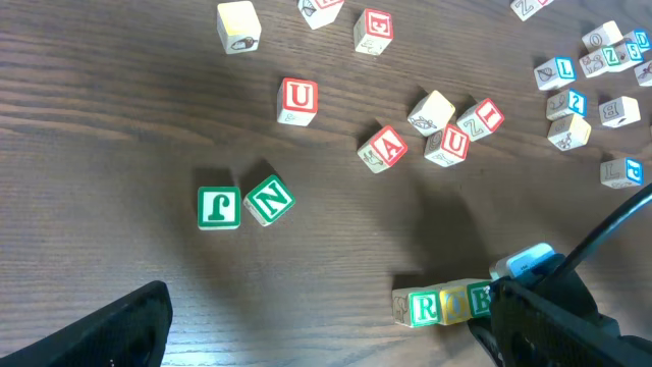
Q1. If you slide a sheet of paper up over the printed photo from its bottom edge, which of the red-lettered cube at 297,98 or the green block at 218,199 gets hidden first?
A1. The green block.

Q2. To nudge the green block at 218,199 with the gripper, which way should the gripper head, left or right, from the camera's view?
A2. Left.

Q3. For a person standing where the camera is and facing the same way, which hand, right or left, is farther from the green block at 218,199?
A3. Right.

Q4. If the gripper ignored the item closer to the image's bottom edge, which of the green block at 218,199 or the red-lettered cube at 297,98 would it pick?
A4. The red-lettered cube.

